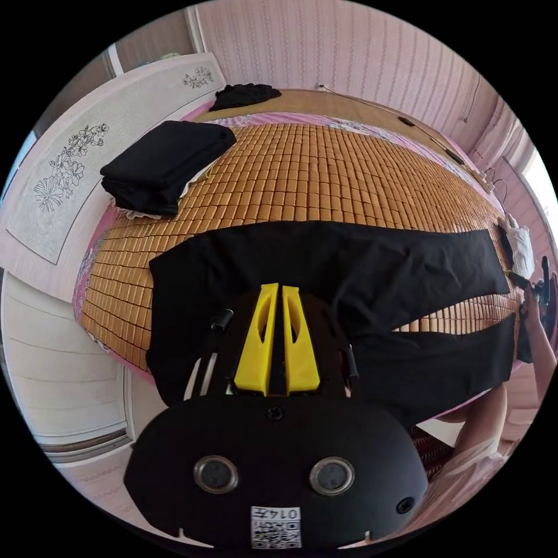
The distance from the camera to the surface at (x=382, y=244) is 11 inches.
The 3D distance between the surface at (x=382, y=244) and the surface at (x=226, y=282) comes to 12 inches.
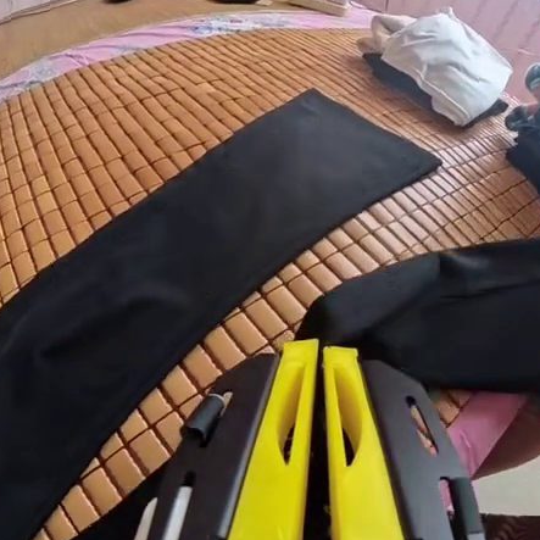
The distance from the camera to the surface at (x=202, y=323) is 12 inches.
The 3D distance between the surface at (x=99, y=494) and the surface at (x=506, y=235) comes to 24 inches.
